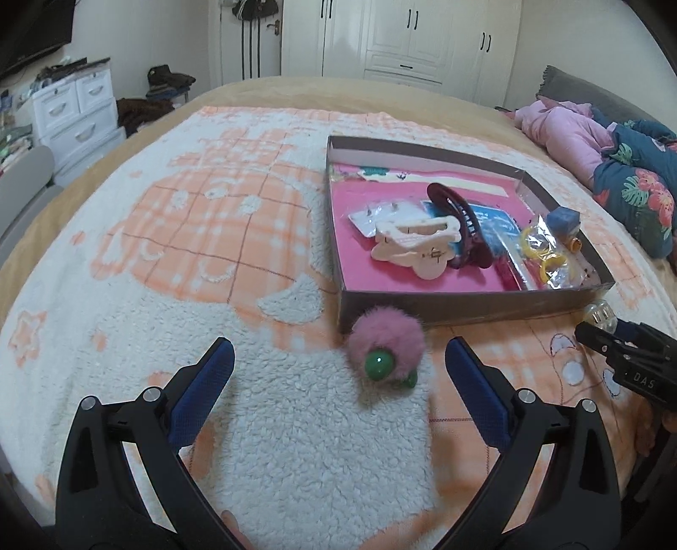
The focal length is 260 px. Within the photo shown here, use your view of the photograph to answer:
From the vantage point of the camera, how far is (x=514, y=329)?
0.160m

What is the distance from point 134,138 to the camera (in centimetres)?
39.4

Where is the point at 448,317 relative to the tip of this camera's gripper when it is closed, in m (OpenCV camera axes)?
(0.068, -0.005, 0.017)

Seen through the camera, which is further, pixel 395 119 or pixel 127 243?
pixel 395 119

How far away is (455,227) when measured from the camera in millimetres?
194

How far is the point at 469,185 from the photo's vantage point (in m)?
0.303

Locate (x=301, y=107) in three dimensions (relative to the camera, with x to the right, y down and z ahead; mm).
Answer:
(-86, -383, 527)

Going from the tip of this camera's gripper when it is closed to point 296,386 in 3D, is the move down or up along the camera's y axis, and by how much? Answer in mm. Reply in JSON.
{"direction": "down", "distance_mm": 25}

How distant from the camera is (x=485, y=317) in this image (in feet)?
0.509

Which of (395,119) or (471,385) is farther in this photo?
(395,119)

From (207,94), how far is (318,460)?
3.860 feet

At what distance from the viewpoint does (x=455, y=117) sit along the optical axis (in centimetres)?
71.7

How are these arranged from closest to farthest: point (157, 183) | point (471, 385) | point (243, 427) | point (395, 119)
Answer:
point (471, 385) < point (243, 427) < point (157, 183) < point (395, 119)

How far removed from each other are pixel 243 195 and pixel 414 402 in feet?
0.757

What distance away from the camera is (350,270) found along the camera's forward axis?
0.187m

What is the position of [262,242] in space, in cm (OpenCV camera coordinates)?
(-5.9, -2.1, 19.8)

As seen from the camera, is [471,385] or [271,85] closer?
[471,385]

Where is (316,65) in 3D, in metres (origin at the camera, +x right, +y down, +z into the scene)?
(-0.202, -1.940, 1.917)

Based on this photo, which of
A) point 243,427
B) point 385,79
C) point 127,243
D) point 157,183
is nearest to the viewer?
point 243,427

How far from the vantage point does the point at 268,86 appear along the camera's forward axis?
0.872 meters

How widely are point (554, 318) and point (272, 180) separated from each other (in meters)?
0.311

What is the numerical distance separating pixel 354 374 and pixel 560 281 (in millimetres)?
202

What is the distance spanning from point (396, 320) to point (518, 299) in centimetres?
9.5

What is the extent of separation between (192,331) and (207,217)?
12.1 centimetres

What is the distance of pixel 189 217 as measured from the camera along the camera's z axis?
21.5 cm

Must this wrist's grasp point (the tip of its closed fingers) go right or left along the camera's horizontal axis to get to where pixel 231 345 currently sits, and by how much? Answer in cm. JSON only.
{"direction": "left", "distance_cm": 4.9}

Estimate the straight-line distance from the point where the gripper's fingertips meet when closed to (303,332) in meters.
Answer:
0.028
